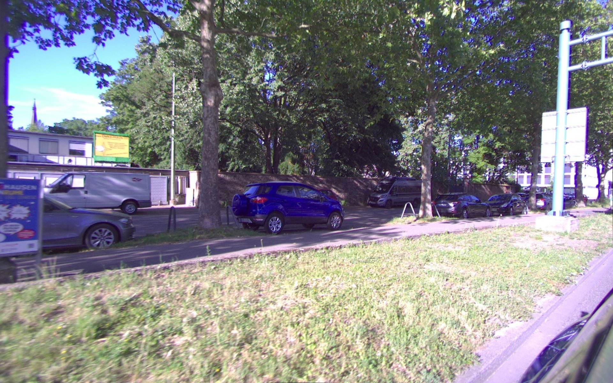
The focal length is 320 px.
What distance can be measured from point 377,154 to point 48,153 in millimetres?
43905

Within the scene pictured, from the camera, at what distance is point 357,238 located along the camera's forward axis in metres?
8.06

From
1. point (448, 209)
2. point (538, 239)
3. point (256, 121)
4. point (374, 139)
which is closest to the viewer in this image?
point (538, 239)

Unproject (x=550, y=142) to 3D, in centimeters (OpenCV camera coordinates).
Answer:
(970, -169, 1237)

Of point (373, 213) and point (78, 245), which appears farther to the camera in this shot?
point (373, 213)

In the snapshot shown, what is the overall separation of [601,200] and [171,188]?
147 ft

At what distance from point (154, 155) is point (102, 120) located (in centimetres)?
632

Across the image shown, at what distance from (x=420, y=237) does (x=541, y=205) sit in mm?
21608

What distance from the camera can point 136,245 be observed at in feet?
22.5

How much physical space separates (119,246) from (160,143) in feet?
101

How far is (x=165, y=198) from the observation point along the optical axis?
20579 mm

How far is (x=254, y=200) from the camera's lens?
9.68 m

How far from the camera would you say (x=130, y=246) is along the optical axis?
6710mm

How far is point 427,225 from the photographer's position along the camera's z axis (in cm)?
1107

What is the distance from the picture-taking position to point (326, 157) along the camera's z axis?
2839 centimetres

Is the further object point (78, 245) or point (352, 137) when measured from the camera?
point (352, 137)

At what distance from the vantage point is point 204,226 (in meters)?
8.68

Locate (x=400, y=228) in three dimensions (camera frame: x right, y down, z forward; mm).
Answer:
(3190, 1269, 10271)

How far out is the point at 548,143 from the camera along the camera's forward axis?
12.4 m

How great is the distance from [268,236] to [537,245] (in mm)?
6522

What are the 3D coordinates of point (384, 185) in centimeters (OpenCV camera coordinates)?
(759, -19, 2935)

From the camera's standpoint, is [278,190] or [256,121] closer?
[278,190]

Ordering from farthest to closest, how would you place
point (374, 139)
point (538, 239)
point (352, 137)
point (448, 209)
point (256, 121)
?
point (374, 139)
point (352, 137)
point (256, 121)
point (448, 209)
point (538, 239)
